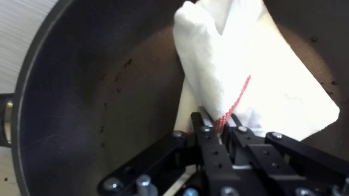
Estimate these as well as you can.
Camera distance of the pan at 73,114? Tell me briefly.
The pan at 73,114 lies at roughly 0.177 m from the camera.
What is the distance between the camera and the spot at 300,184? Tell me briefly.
Relative to the camera, the spot at 300,184 sits at a depth of 0.076 m.
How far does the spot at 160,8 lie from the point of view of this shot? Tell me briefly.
In camera coordinates, the spot at 160,8 has a depth of 0.160 m.
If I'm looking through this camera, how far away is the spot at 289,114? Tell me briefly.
From the viewpoint of this photo, the spot at 289,114 is 0.151 m away.
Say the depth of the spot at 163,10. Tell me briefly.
From the lens, the spot at 163,10 is about 0.162 m away.
